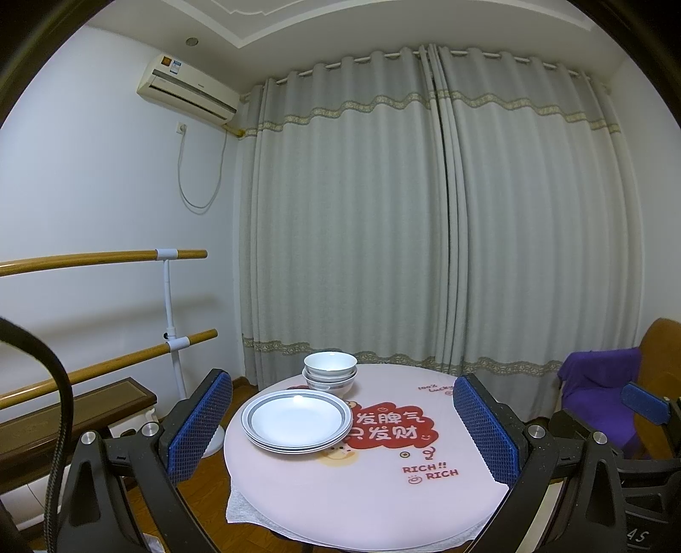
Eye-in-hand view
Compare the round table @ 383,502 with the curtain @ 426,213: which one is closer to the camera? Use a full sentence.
Of the round table @ 383,502 and the curtain @ 426,213, the camera is closer to the round table.
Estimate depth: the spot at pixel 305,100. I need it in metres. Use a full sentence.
In camera coordinates, the spot at pixel 305,100 has a depth of 1.45 m.
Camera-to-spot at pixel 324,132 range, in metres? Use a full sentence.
Relative to the camera, the spot at pixel 324,132 sits at a depth of 1.43 m.
